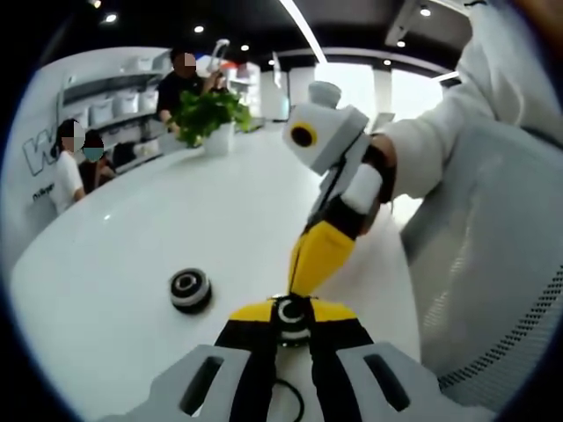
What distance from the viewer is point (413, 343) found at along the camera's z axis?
93mm

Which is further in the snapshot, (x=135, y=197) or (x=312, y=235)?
(x=135, y=197)

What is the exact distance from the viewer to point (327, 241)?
0.110 metres

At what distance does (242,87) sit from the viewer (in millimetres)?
3258

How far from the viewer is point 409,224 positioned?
21.0 cm

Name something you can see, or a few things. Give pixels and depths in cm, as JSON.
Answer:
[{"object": "potted plant", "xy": [208, 115], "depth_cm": 58.6}]

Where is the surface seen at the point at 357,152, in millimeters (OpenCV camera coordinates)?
(56, -50, 136)

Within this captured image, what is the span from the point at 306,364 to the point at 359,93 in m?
5.425

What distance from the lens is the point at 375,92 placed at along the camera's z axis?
377.9 centimetres

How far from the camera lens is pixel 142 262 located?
7.04 inches

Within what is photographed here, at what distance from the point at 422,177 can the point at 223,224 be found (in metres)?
0.263

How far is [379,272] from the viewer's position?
16.4 cm

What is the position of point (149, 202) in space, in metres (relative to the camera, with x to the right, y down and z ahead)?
(-0.313, -0.028, 0.339)

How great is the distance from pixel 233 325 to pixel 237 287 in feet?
0.281

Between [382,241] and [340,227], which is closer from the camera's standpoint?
[340,227]

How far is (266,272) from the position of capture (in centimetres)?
17.4

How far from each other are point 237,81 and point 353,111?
3875 millimetres

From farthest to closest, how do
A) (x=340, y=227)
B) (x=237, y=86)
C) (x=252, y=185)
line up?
(x=237, y=86)
(x=252, y=185)
(x=340, y=227)
